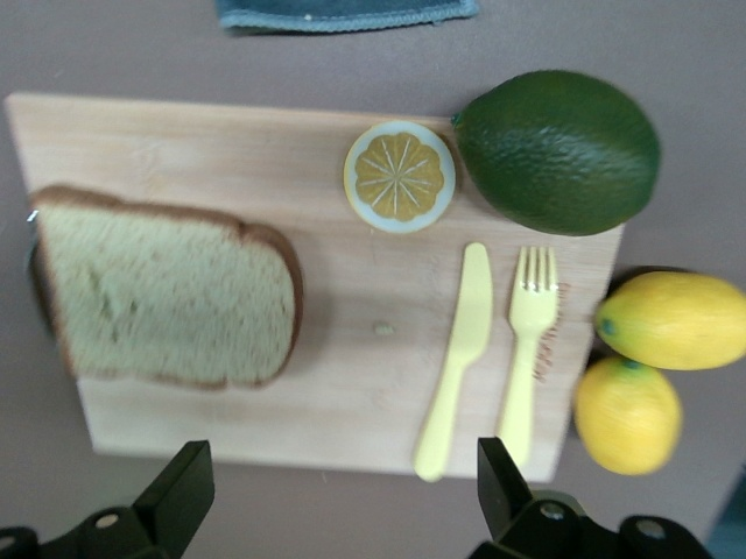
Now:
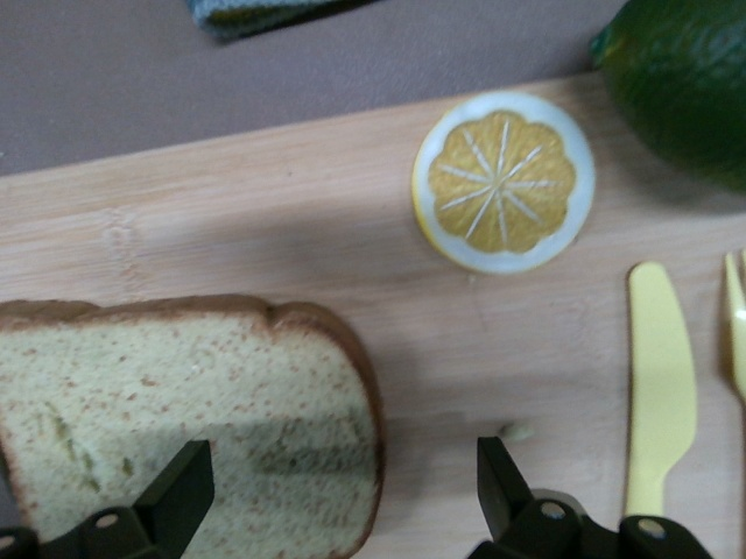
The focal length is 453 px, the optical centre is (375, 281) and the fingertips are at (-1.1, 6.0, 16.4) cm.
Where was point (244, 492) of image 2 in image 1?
[207, 335]
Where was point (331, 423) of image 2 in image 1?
[268, 302]
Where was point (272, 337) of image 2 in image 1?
[241, 244]
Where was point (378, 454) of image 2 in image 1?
[294, 326]
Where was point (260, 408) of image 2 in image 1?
[226, 286]
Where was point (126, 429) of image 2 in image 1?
[136, 283]
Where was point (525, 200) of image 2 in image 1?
[411, 190]
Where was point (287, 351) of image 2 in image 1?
[248, 254]
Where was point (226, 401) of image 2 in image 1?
[205, 278]
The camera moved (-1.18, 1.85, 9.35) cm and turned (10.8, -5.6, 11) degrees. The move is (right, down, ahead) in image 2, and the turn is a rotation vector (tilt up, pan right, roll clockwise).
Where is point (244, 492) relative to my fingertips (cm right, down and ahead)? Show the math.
In image 1: (207, 335)
Lens distortion: small
With the camera's turn undone = (207, 335) rotated by (-10.8, 5.6, -11) degrees = (271, 449)
Parallax in y = 449 - 492 = -43 px
Pixels from centre = 449 - 281 = 168 px
Depth = (focal length * move down - pixels from centre * move ahead) / parallax = (453 * 1.85 - 168 * 9.35) / (-43) = (838.05 - 1570.8) / (-43) = -732.75 / (-43) = 17.0 cm
Right of the camera = (x - centre x) * depth / focal length = (244 - 375) * 17.0 / 453 = -4.9 cm
Down from the camera = (y - centre y) * depth / focal length = (492 - 281) * 17.0 / 453 = 7.9 cm
Offset = (right, down, depth) - fingertips = (-4.9, 7.9, 17.0) - (-1.1, 6.0, 16.4) = (-3.8, 1.9, 0.6) cm
Is that point where the fingertips would close? no
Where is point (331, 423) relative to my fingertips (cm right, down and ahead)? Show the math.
In image 1: (268, 302)
Lens distortion: small
With the camera's turn undone = (268, 302) rotated by (-10.8, 5.6, -11) degrees = (325, 404)
Parallax in y = 404 - 423 = -19 px
Pixels from centre = 404 - 281 = 123 px
Depth = (focal length * move down - pixels from centre * move ahead) / parallax = (453 * 1.85 - 123 * 9.35) / (-19) = (838.05 - 1150.05) / (-19) = -312 / (-19) = 16.4 cm
Right of the camera = (x - centre x) * depth / focal length = (331 - 375) * 16.4 / 453 = -1.6 cm
Down from the camera = (y - centre y) * depth / focal length = (423 - 281) * 16.4 / 453 = 5.1 cm
Offset = (right, down, depth) - fingertips = (-1.6, 5.1, 16.4) - (-1.1, 6.0, 16.4) = (-0.5, -0.9, 0.0) cm
Is that point where the fingertips would close? yes
